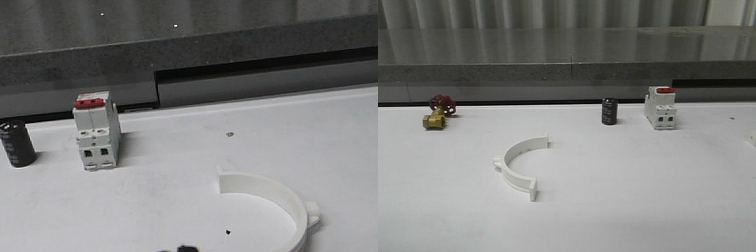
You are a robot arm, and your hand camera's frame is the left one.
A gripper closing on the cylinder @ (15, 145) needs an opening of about one inch.
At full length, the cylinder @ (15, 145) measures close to two inches.
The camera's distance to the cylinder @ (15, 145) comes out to nineteen inches.
